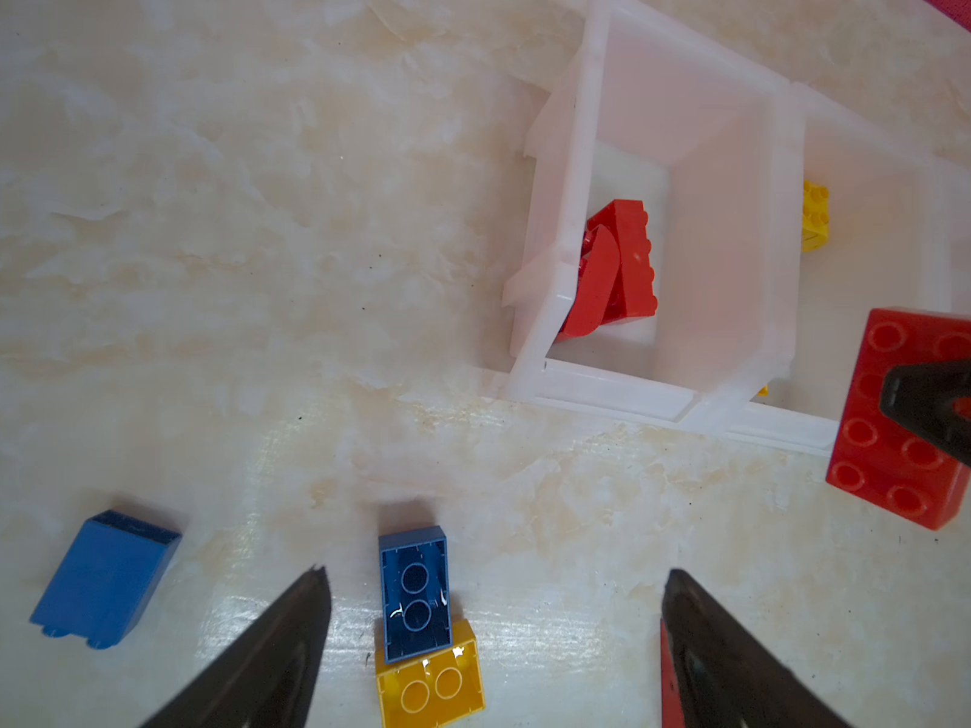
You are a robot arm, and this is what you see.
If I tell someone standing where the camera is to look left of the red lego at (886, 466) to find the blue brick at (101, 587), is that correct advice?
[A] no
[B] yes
B

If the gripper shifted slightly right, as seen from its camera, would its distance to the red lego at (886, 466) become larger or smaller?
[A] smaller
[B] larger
A

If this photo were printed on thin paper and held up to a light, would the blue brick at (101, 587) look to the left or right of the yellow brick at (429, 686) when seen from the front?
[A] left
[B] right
A

